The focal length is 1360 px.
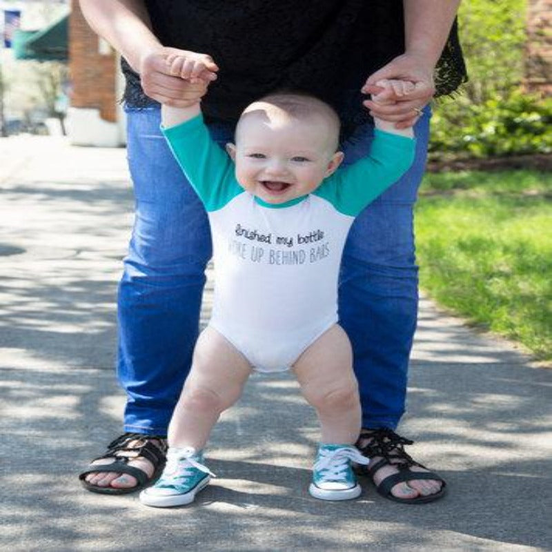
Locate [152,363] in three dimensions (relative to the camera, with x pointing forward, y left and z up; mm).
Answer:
(3824, 347, -248)

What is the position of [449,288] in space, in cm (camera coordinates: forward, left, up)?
(709, -91, -7)

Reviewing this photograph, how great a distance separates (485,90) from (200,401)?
1355 centimetres

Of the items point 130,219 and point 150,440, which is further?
point 130,219

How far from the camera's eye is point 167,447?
390 cm

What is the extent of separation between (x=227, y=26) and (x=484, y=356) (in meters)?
2.48

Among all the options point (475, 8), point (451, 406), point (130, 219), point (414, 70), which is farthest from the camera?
point (475, 8)

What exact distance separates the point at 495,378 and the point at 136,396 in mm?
1818

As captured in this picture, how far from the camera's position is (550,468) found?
3.94m

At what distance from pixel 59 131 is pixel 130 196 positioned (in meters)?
41.7

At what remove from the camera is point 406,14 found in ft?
11.7

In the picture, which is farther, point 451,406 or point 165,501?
point 451,406

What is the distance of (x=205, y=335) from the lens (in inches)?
141

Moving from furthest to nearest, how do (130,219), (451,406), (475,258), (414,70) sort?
(130,219) → (475,258) → (451,406) → (414,70)

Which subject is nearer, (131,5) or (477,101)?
(131,5)

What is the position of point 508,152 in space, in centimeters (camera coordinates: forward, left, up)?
(1455, -250, 133)

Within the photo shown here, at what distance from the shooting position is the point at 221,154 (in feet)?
11.7

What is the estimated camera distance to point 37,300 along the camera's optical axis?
22.8 feet

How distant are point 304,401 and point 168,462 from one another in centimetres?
122

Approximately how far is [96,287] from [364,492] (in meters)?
3.95

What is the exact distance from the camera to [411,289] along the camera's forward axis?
12.6 ft

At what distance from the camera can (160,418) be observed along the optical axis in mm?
3859

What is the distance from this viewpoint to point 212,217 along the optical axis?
357cm
